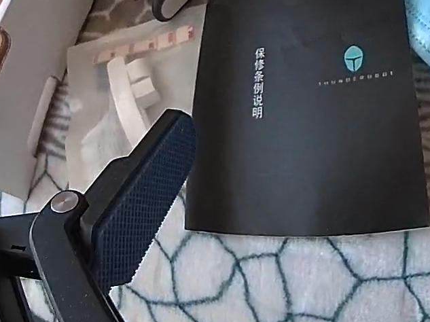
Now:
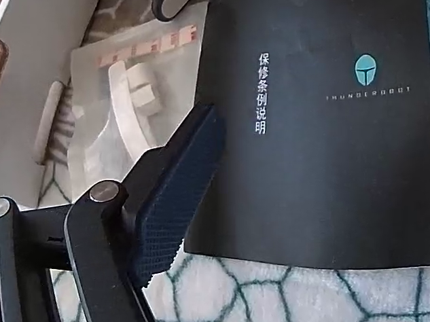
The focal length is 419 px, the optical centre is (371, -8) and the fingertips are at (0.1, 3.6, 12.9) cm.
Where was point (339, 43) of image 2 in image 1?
[329, 37]
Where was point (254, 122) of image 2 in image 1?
[251, 108]
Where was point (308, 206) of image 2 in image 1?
[303, 181]
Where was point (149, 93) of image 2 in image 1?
[149, 85]
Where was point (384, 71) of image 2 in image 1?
[370, 59]
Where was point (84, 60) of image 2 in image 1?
[80, 56]
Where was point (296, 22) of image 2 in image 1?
[289, 20]
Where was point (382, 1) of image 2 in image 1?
[367, 1]
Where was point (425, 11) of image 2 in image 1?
[404, 10]
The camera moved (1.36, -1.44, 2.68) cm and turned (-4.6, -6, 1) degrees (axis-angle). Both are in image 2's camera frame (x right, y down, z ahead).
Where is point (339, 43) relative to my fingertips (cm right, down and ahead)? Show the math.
In image 1: (329, 37)
Lens distortion: small
Corrected for the turn = (329, 37) rotated by (4.6, 6, -1) degrees = (374, 3)
Shift in y = 3 - 43 = -40 px
Pixels from centre = 3 - (-8) = 11 px
Depth = (focal length * move down - pixels from centre * move ahead) / shift = (419 * (-1.44) - 11 * 2.68) / (-40) = (-603.36 - 29.48) / (-40) = -632.84 / (-40) = 15.8 cm
Right of the camera = (x - centre x) * depth / focal length = (339 - 371) * 15.8 / 419 = -1.2 cm
Down from the camera = (y - centre y) * depth / focal length = (43 - (-8)) * 15.8 / 419 = 1.9 cm
From the fingertips = (right, down, depth) - fingertips = (-1.2, 1.9, 15.8) - (0.1, 3.6, 12.9) = (-1.3, -1.7, 2.9) cm
Between the fingers? no
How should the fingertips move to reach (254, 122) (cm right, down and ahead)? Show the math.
In image 1: (251, 108)
Lens distortion: noticeable, but triangulation still works here
Corrected for the turn = (251, 108) rotated by (4.6, 6, -1) degrees = (301, 72)
Shift in y = 72 - 122 = -50 px
Pixels from centre = 72 - (-8) = 80 px
Depth = (focal length * move down - pixels from centre * move ahead) / shift = (419 * (-1.44) - 80 * 2.68) / (-50) = (-603.36 - 214.4) / (-50) = -817.76 / (-50) = 16.4 cm
Right of the camera ≈ -4.8 cm
Down from the camera ≈ 5.4 cm
From the fingertips = (right, down, depth) - fingertips = (-4.8, 5.4, 16.4) - (0.1, 3.6, 12.9) = (-4.9, 1.8, 3.5) cm
Between the fingers? no
